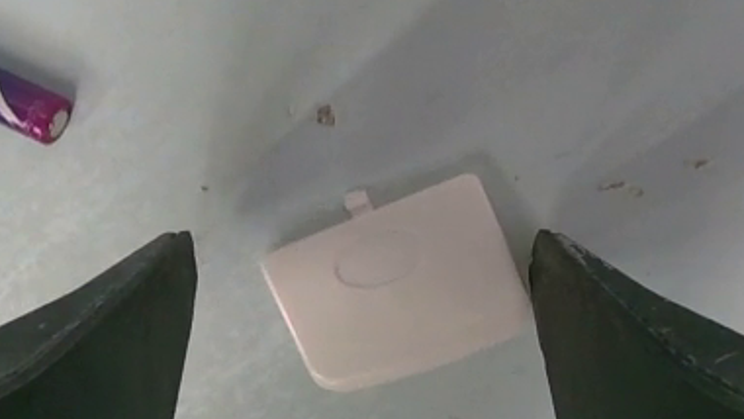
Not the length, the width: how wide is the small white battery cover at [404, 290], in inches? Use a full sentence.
The estimated width of the small white battery cover at [404, 290] is 1.9 in.

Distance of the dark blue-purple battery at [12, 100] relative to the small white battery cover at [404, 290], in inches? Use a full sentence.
The distance from the small white battery cover at [404, 290] to the dark blue-purple battery at [12, 100] is 3.4 in.

